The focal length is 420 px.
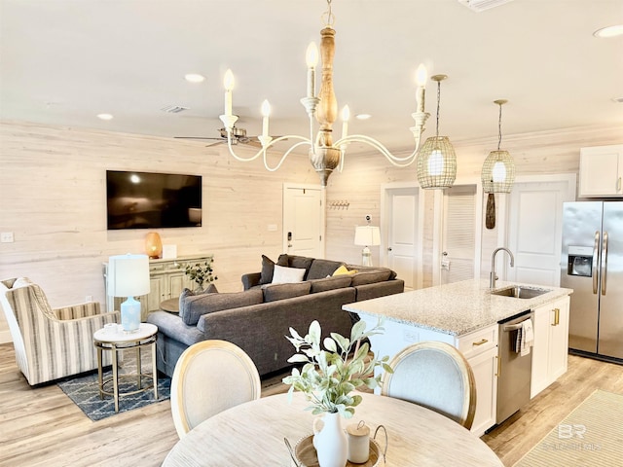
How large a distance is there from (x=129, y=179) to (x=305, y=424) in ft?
16.8

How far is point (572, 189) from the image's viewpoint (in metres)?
5.18

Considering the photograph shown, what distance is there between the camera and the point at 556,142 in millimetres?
5312

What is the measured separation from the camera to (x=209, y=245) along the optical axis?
6.75m

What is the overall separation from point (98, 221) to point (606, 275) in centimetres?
609

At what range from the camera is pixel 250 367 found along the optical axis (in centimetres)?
195

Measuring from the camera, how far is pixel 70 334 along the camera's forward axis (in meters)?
3.80

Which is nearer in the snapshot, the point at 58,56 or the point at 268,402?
the point at 268,402

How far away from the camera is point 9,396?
11.7ft

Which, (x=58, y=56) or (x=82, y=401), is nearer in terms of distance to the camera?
(x=58, y=56)

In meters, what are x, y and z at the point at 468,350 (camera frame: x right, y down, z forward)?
(0.95, 0.71, 2.56)

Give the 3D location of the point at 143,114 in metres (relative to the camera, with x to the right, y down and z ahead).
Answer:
(-1.85, -1.31, 4.64)

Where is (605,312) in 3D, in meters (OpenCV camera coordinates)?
(3.13, 0.84, 4.48)

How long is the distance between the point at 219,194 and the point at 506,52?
4.99m

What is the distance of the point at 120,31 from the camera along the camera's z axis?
247 centimetres

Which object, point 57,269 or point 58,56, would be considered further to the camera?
point 57,269

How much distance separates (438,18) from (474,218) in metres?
4.38

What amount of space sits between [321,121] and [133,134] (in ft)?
16.8

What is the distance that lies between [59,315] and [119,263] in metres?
1.43

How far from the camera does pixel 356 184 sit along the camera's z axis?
7816 mm

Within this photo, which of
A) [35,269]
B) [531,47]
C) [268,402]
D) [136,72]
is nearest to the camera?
[268,402]

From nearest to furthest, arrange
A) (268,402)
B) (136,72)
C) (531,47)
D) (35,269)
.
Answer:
(268,402) < (531,47) < (136,72) < (35,269)

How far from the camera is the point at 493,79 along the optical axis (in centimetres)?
328
